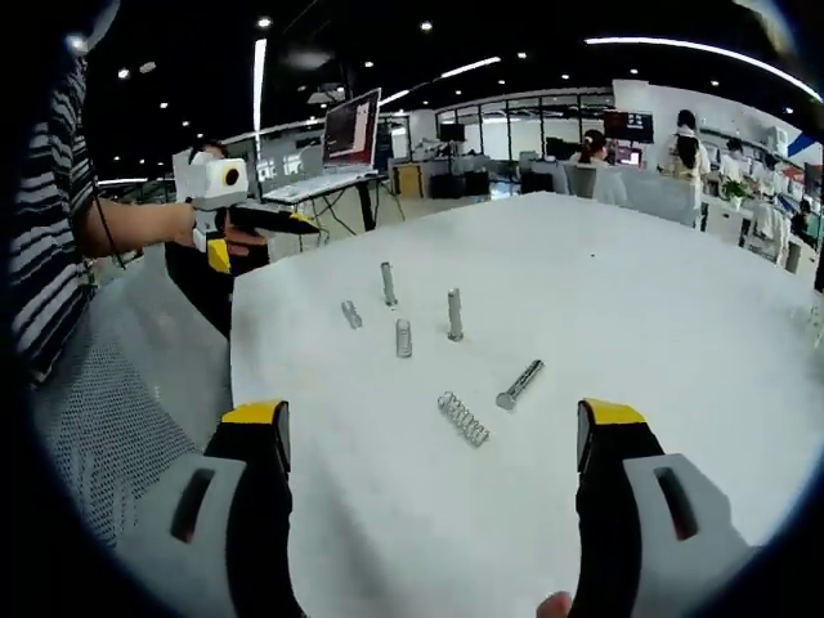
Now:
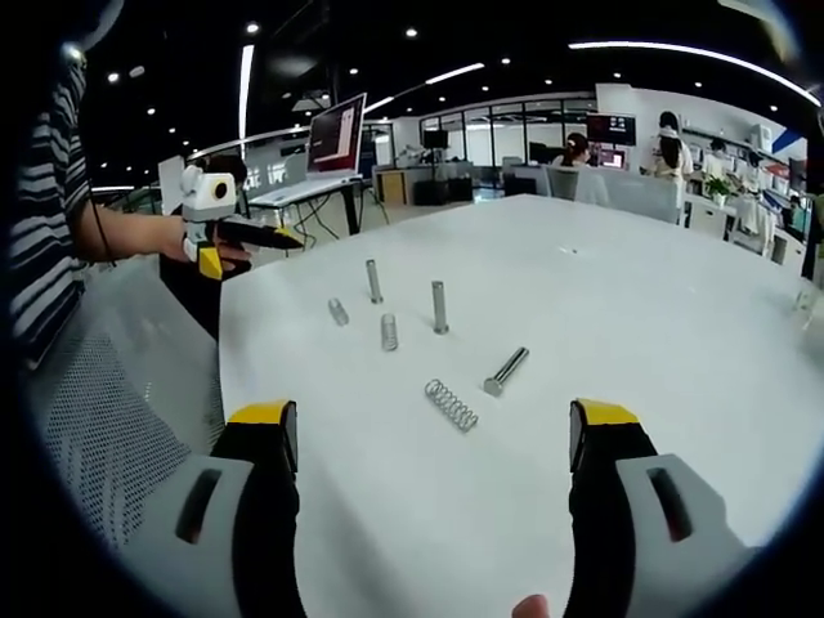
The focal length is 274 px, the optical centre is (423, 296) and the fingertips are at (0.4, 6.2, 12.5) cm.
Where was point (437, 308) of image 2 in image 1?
[452, 315]
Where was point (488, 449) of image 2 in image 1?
[499, 467]
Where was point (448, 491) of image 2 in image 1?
[460, 505]
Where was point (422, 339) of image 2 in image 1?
[437, 346]
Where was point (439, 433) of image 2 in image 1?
[451, 447]
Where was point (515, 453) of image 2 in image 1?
[528, 467]
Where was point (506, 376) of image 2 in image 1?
[519, 390]
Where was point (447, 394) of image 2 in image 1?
[460, 407]
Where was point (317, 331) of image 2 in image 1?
[330, 334]
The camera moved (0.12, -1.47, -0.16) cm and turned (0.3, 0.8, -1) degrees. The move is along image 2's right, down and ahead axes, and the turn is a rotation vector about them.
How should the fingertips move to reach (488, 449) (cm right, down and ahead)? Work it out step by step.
In image 1: (499, 467)
Lens distortion: too large to triangulate
Depth by eye ≈ 17.2 cm
Right of the camera ≈ 4.8 cm
Down from the camera ≈ 11.2 cm
Offset = (right, down, depth) − fingertips = (4.8, 11.2, 17.2) − (0.4, 6.2, 12.5) = (4.4, 5.0, 4.7) cm
Would closing now pinch that exact spot? no
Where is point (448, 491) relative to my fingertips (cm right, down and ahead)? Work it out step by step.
In image 1: (460, 505)
Lens distortion: too large to triangulate
Depth by eye ≈ 14.5 cm
Right of the camera ≈ 1.7 cm
Down from the camera ≈ 12.8 cm
Offset = (right, down, depth) − fingertips = (1.7, 12.8, 14.5) − (0.4, 6.2, 12.5) = (1.3, 6.6, 2.0) cm
Would closing now pinch that exact spot? no
